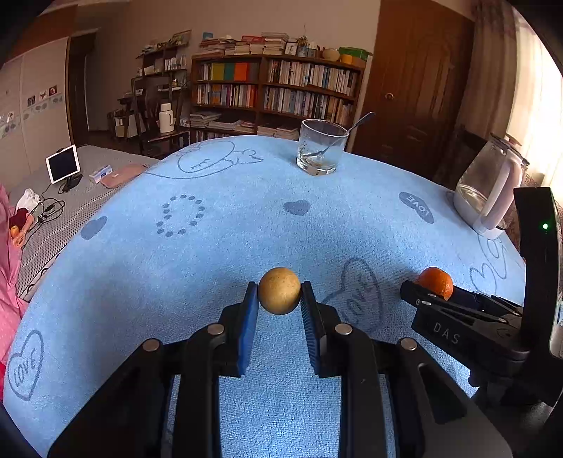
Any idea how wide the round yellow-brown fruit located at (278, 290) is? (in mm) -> I'd say 23 mm.
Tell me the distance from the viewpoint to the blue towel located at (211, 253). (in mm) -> Close to 180 mm.
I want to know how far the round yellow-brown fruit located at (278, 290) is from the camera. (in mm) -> Roughly 110 mm.
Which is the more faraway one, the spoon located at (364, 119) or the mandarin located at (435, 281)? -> The spoon is farther.
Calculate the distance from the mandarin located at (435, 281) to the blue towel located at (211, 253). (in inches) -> It comes to 8.0 in.
